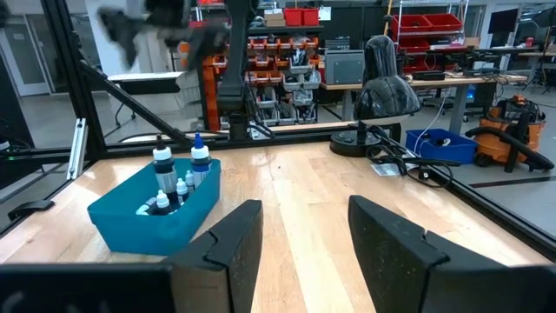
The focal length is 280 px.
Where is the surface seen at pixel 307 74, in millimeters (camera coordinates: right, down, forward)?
(229, -697, 2335)

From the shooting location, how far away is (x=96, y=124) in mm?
697

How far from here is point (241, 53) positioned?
2.299ft

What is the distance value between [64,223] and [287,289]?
15.20 inches

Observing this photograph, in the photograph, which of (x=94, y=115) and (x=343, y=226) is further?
(x=94, y=115)

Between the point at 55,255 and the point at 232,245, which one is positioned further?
the point at 55,255

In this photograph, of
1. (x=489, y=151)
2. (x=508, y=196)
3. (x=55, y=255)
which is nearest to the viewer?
(x=55, y=255)

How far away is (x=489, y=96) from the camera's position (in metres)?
2.887

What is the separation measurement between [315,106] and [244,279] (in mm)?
2461

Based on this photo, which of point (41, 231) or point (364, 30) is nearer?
point (41, 231)

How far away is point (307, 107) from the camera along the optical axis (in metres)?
2.468

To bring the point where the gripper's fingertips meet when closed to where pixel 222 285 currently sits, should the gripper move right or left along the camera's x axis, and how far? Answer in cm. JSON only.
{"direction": "left", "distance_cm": 2.1}

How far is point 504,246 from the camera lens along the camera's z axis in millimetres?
362

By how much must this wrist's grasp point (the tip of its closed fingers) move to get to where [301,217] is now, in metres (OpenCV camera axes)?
(0.023, 0.075, 0.334)

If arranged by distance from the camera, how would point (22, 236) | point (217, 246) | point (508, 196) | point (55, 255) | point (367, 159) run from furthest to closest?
point (508, 196), point (367, 159), point (22, 236), point (55, 255), point (217, 246)

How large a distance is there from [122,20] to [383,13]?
359.2cm

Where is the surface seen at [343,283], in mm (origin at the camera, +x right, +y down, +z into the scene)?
(73, 143, 317)

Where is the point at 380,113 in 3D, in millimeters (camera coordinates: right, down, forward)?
(191, -85, 532)

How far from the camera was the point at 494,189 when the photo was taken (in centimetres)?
200.6

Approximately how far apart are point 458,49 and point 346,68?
1.362 m

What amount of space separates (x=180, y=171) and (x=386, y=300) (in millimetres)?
464

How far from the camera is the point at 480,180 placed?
2132 millimetres

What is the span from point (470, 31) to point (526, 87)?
1048mm

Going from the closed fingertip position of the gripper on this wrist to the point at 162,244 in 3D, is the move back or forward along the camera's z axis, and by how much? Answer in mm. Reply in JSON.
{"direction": "forward", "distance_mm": 245}

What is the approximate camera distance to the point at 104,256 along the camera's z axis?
0.374 meters

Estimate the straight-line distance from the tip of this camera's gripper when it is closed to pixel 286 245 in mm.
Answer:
292

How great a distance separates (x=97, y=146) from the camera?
0.710 meters
